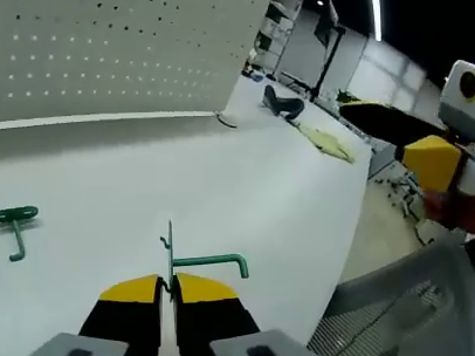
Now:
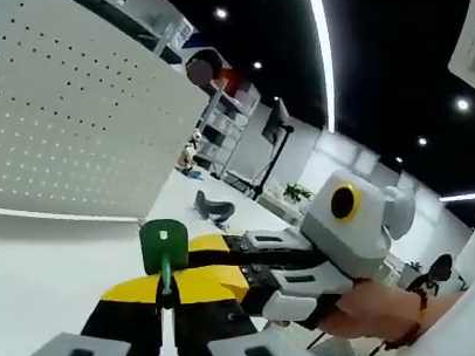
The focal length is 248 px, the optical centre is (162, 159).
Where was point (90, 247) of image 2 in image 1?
[174, 145]
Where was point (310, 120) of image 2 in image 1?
[356, 26]
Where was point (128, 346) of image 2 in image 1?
on the gripper
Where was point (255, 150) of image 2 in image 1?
[306, 53]
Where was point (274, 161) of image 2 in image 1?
[328, 63]
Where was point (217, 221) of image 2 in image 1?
[287, 118]
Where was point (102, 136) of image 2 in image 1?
[173, 17]
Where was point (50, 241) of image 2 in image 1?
[128, 143]
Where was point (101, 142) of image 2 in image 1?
[173, 24]
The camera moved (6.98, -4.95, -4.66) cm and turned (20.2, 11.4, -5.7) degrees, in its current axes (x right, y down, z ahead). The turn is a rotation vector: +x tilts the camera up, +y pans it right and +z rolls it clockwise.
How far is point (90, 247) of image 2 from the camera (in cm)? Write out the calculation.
Same point in image 1: (174, 145)
Lens distortion: too large to triangulate
Depth ≈ 42.8 cm
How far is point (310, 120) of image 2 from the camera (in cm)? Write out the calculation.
Same point in image 1: (356, 26)
Lens distortion: too large to triangulate
Depth ≈ 508.4 cm
